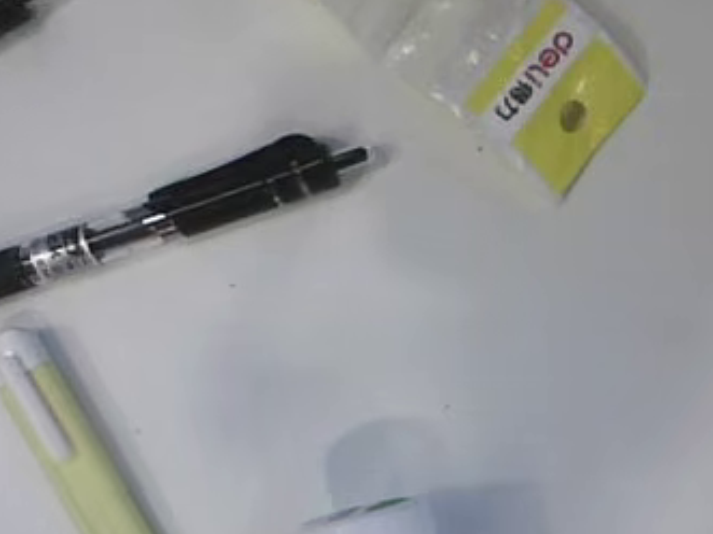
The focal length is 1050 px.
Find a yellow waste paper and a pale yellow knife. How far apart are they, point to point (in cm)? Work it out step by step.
Yellow waste paper: at (496, 44), depth: about 25.6 cm
Pale yellow knife: at (100, 524), depth: about 27.5 cm
Difference in the image plane: about 15.6 cm
Depth difference = 27.5 - 25.6 = 1.9 cm
Distance = sqrt(difference in the image plane^2 + depth difference^2) = sqrt(15.6^2 + 1.9^2) = 15.7 cm
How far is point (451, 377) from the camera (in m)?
0.27
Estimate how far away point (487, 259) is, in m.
0.27
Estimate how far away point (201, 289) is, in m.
0.28
